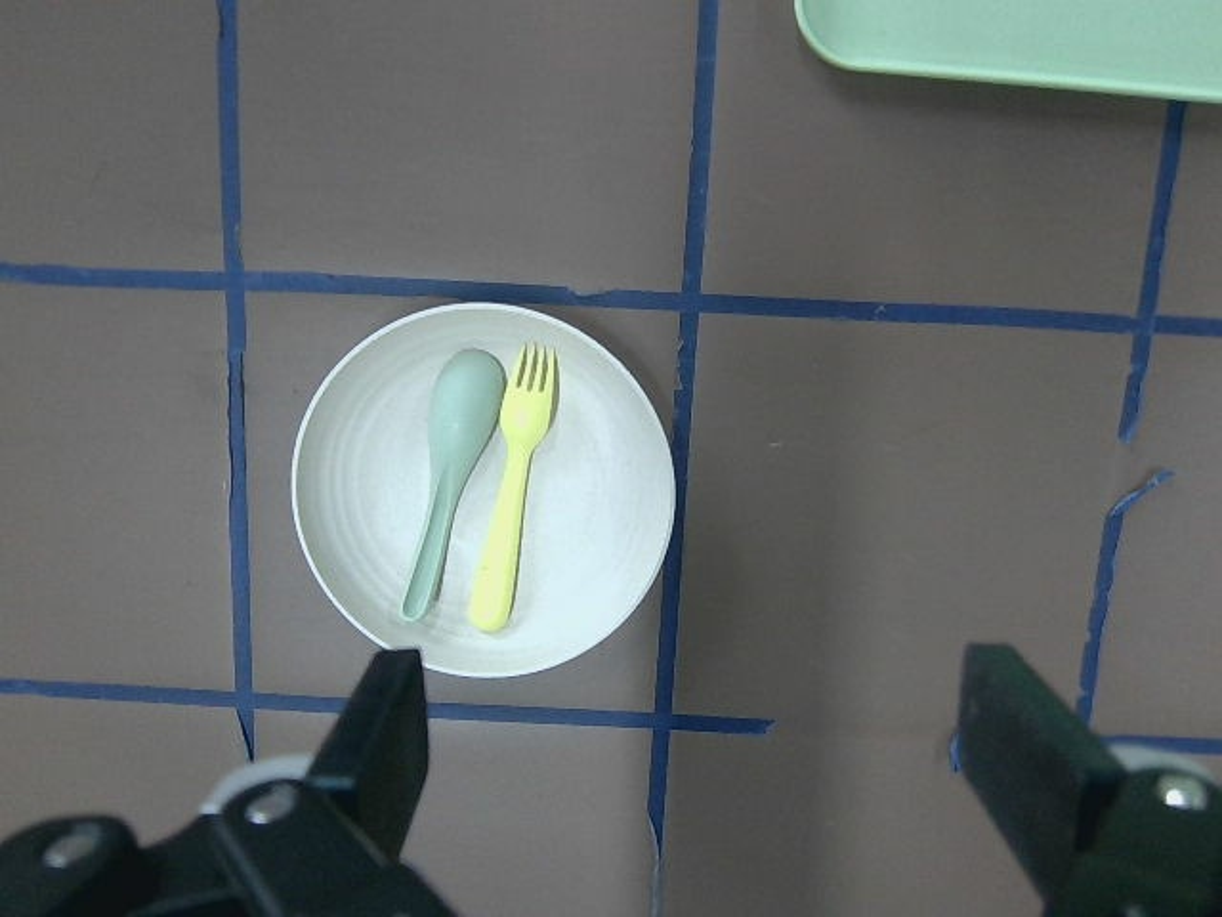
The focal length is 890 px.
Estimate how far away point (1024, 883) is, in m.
0.528
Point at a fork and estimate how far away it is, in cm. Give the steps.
Pixel: (527, 402)
Opposite edges: (483, 628), (539, 346)
Size in pixels = sqrt((539 - 483)**2 + (628 - 346)**2) = 288 px
Physical size ~ 15.6 cm
Depth = focal length * physical size / size in pixels = 890 * 15.6 / 288 = 48.2 cm
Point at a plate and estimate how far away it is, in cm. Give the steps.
Pixel: (600, 497)
Opposite edges: (293, 490), (674, 490)
Size in pixels = 674 - 293 = 381 px
Physical size ~ 20.0 cm
Depth = focal length * physical size / size in pixels = 890 * 20.0 / 381 = 46.7 cm
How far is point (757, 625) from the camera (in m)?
0.500
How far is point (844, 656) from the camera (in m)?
0.503
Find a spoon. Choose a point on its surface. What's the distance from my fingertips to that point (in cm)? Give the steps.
Where the fingertips would meet: pixel (690, 672), depth ~ 15.9 cm
Spoon: pixel (464, 409), depth ~ 46.1 cm
Forward = object depth - fingertip depth = 46.1 - 15.9 = 30.2 cm
Right of the fingertips ~ -9.5 cm
Down from the fingertips ~ -6.2 cm
Straight-line distance = sqrt(forward**2 + right**2 + down**2) = sqrt(30.2**2 + (-9.5)**2 + (-6.2)**2) = 32.3 cm
